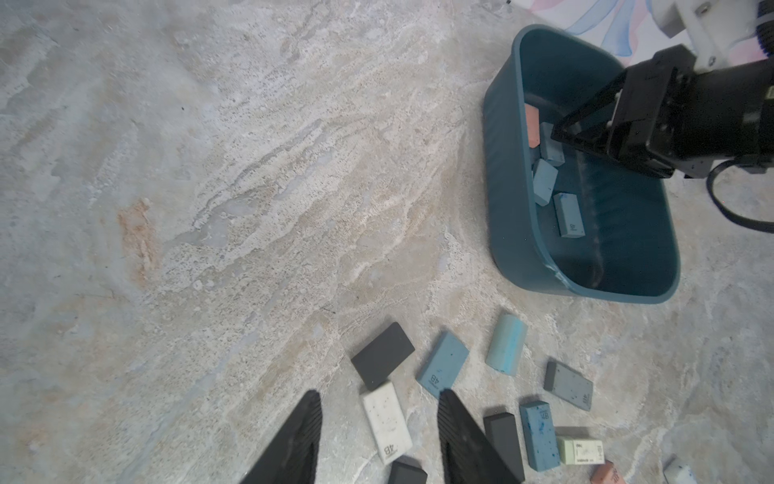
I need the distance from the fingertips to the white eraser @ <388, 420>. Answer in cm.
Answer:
11.8 centimeters.
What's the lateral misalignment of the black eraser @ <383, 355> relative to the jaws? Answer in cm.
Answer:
Right: 0.2 centimeters.
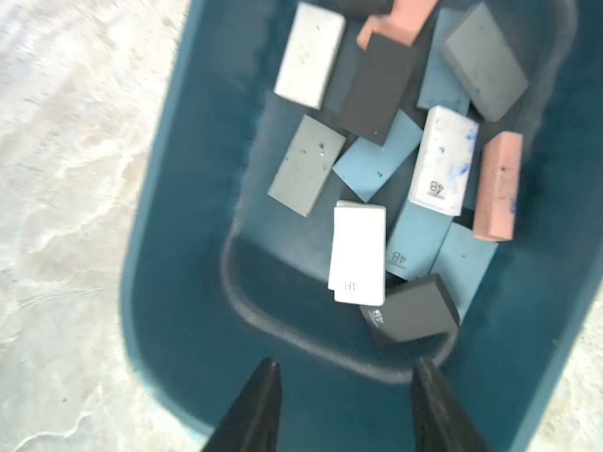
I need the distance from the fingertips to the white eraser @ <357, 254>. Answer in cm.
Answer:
7.2 centimeters.
